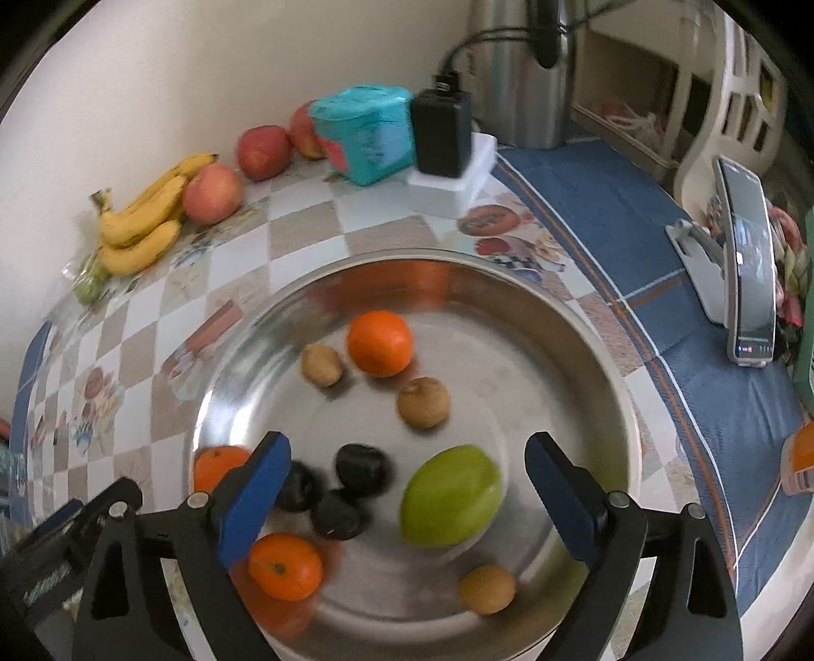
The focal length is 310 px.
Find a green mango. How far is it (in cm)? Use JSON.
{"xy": [453, 497], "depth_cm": 11.4}
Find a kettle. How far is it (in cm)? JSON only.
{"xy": [513, 92], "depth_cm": 24.3}
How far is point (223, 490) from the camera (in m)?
0.070
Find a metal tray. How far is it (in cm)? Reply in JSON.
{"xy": [521, 365], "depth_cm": 16.7}
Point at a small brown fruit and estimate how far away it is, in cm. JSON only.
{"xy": [422, 402], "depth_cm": 15.0}
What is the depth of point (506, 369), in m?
0.170
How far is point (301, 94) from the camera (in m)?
0.300
